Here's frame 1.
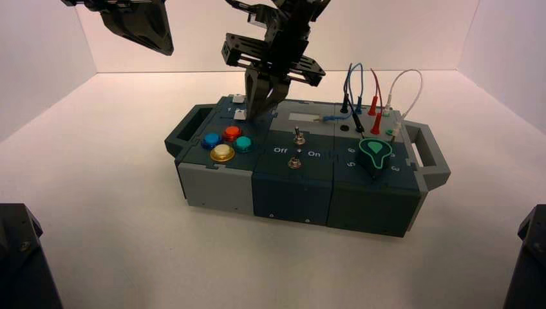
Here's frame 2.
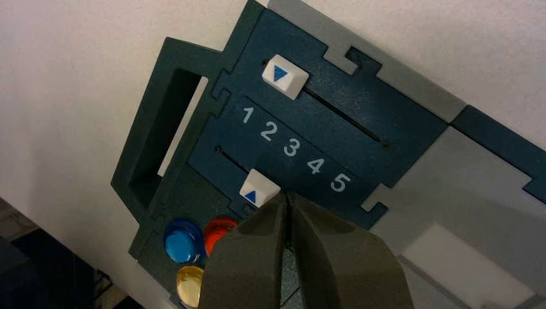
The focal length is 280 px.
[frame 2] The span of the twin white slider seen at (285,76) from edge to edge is twenty millimetres.
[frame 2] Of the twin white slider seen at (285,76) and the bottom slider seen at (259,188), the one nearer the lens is the twin white slider.
